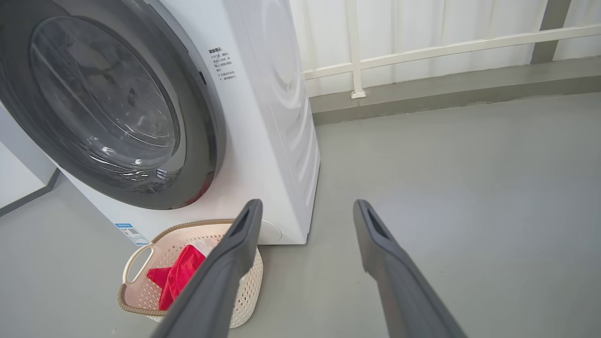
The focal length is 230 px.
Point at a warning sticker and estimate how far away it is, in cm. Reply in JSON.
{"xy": [126, 228], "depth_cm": 74.5}
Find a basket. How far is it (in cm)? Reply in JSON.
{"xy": [138, 297], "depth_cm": 54.1}
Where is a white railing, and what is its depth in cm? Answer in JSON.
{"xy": [405, 57], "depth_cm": 116.6}
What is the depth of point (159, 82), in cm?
37.9
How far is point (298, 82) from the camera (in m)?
0.707
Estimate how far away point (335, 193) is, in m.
0.839
